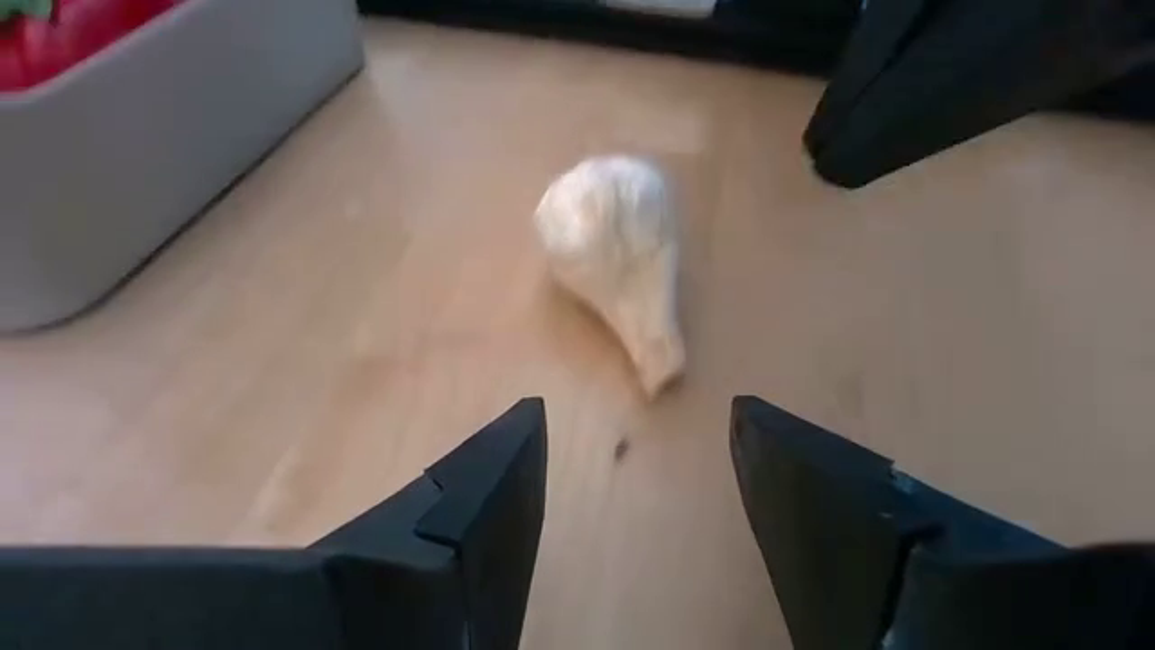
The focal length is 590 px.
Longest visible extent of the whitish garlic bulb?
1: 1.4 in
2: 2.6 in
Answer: 2
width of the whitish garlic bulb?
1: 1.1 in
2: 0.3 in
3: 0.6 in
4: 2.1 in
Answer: 1
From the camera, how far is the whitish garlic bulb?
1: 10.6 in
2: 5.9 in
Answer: 2
